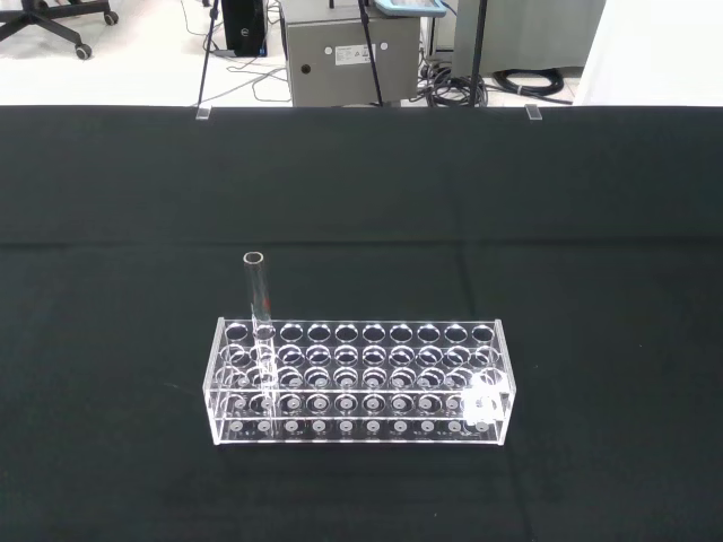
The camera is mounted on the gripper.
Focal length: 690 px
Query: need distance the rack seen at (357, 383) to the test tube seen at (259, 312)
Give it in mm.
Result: 105
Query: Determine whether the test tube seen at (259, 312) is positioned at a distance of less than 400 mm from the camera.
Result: no
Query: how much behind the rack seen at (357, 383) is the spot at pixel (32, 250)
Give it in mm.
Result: 201
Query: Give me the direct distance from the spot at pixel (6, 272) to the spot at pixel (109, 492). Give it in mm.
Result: 330
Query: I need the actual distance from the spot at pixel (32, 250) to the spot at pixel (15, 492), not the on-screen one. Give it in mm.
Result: 328
